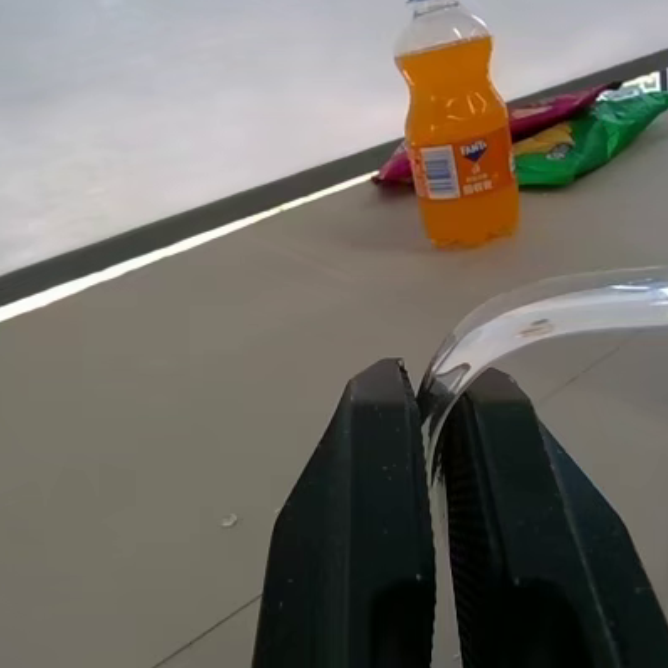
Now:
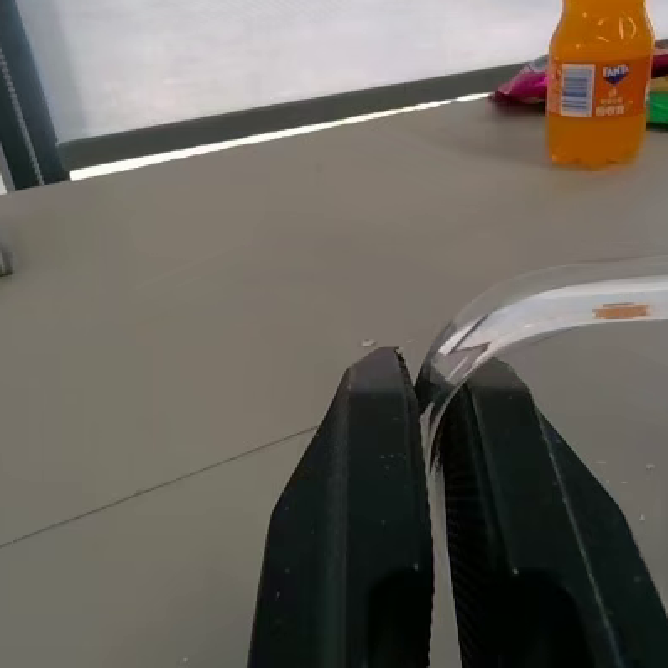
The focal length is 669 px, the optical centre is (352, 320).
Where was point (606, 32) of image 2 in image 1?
[457, 111]
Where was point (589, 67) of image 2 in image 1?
[447, 148]
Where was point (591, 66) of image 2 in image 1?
[448, 147]
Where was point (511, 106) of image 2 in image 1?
[391, 187]
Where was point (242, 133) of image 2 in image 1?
[129, 254]
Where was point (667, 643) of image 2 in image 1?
on the gripper
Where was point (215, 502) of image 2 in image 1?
out of view
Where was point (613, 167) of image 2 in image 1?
[494, 241]
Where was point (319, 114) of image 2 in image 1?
[208, 221]
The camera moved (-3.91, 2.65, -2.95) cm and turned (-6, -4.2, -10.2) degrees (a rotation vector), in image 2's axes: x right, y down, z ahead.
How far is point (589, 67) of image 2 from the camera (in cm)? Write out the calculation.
Match in image 1: (447, 148)
Lens distortion: small
Without the rotation = (447, 148) rotated by (6, 4.2, 10.2) degrees = (538, 93)
Shift in x = 538 - 589 = -51 px
Pixels from centre = 538 - 352 = 186 px
Depth = (focal length × move right - pixels from centre × move ahead) / shift = (669 × (-3.91) - 186 × (-2.95)) / (-51) = (-2615.79 - (-548.7)) / (-51) = -2067.09 / (-51) = 40.5 cm
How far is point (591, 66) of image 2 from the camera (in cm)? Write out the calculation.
Match in image 1: (448, 147)
Lens distortion: small
Without the rotation = (448, 147) rotated by (6, 4.2, 10.2) degrees = (540, 92)
Shift in x = 540 - 591 = -51 px
Pixels from centre = 540 - 352 = 188 px
Depth = (focal length × move right - pixels from centre × move ahead) / shift = (669 × (-3.91) - 188 × (-2.95)) / (-51) = (-2615.79 - (-554.6)) / (-51) = -2061.19 / (-51) = 40.4 cm
